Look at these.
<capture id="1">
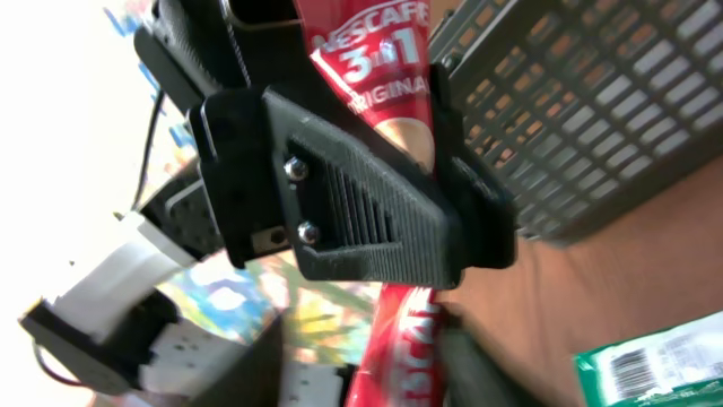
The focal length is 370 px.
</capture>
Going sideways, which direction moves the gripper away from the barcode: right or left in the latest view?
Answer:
Left.
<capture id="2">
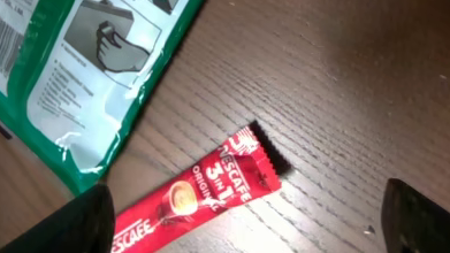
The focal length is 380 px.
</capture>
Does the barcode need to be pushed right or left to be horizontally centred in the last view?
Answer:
Right.
